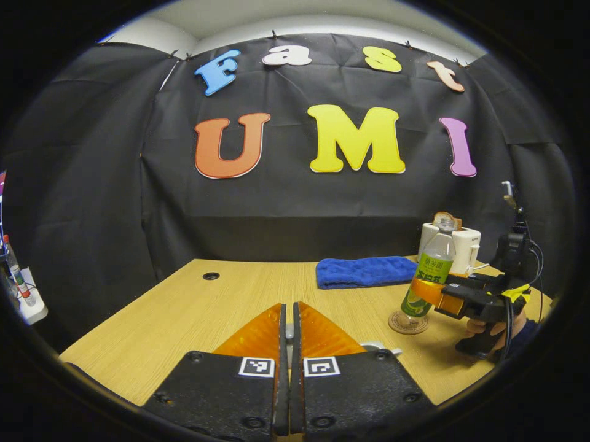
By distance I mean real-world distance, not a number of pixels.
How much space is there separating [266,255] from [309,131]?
52.6 centimetres

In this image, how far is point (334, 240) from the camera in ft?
2.132

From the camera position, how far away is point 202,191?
25.60 inches

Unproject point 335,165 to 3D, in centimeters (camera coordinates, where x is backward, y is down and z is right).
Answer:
(-63.2, -21.4, 13.7)

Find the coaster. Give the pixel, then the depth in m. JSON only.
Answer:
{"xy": [409, 323], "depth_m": 0.277}

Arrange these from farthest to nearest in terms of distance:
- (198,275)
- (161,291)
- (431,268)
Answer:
(198,275), (161,291), (431,268)

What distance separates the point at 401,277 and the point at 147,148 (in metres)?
1.050

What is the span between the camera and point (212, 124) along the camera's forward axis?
2.107 ft

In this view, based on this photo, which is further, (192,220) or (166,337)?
(192,220)

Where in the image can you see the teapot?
(381,349)

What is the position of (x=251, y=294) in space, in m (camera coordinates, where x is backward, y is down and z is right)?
(-0.445, 0.208, -0.106)

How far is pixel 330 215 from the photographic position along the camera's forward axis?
63.5 cm

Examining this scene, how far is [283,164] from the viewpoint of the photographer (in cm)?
64.5

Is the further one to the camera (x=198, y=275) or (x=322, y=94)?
(x=322, y=94)

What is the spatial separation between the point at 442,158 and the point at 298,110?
0.594m

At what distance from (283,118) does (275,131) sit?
0.074m

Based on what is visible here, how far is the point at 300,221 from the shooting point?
645mm

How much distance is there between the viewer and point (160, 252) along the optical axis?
663 millimetres

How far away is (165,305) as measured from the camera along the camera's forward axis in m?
0.344
